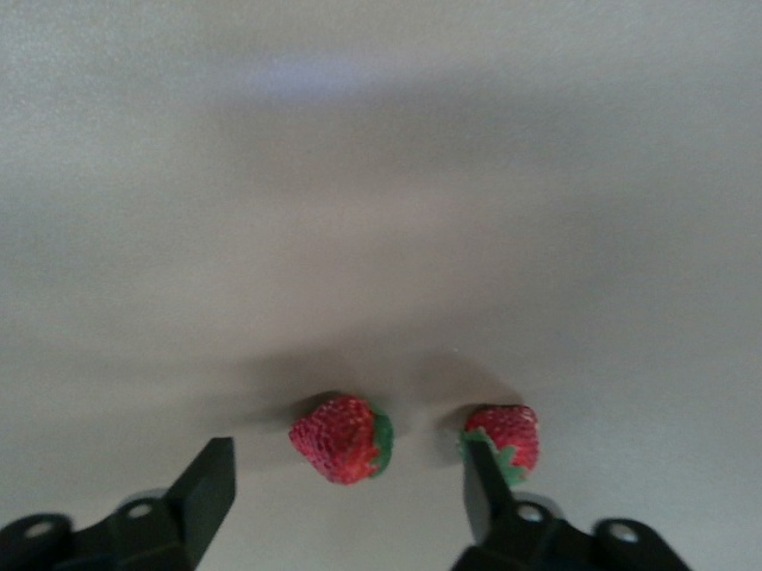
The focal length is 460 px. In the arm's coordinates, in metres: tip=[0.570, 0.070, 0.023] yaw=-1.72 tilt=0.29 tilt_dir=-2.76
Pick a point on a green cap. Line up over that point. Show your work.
Green cap: pixel (383, 441)
Spot straight below the gripper: (353, 454)
Gap right in the image ≈ 0.012 m
Gap up in the image ≈ 0.000 m
Image right, in the arm's axes = (cos(yaw), sin(yaw)) = (cos(-1.72), sin(-1.72)) = (-0.149, -0.989)
Image up, in the arm's axes = (-sin(yaw), cos(yaw)) = (0.989, -0.149)
Move = gap right · image right + gap up · image up = 0.012 · (-0.149, -0.989) + 0.000 · (0.989, -0.149) = (-0.002, -0.012) m
Target = tip + move = (0.570, 0.070) + (-0.002, -0.012) = (0.568, 0.058) m
Distance to move = √((-0.002)² + (-0.012)²) = 0.012 m
Already lined up (within 0.02 m)? 0.012 < 0.02, so yes
